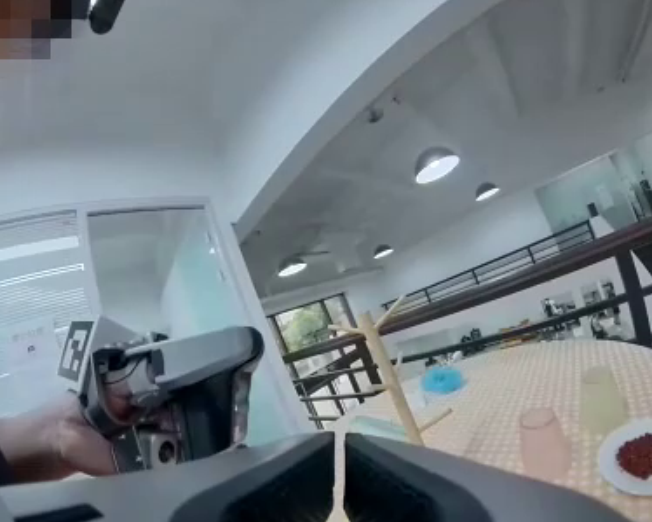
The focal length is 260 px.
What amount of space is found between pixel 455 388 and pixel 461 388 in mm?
16

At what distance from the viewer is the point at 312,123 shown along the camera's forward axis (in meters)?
1.483

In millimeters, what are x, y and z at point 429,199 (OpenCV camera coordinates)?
(2510, -1549, 6214)

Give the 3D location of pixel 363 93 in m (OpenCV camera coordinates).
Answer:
(0.191, -0.920, 1.349)

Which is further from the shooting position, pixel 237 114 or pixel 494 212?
pixel 494 212

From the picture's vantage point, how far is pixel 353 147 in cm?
414.1

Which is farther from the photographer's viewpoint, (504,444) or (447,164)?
(447,164)

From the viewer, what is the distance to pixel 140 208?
5.690 ft

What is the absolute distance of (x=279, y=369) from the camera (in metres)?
1.843

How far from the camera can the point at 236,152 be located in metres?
2.160

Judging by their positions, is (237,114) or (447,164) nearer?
(237,114)

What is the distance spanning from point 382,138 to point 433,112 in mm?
944

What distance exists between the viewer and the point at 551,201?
16.030 ft

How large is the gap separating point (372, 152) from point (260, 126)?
9.651ft

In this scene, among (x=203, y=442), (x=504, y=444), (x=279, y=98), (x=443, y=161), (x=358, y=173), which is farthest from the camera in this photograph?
(x=358, y=173)

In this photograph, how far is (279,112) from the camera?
1.714 metres

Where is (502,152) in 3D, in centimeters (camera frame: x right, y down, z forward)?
(391.0, -258.0, 516.4)

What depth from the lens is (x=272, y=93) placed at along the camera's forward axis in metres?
1.781

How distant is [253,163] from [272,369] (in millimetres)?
1542

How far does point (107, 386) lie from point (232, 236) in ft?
6.766

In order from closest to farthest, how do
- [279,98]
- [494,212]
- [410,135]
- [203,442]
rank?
[203,442], [279,98], [410,135], [494,212]

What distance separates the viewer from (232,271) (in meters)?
1.973

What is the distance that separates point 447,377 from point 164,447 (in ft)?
2.596
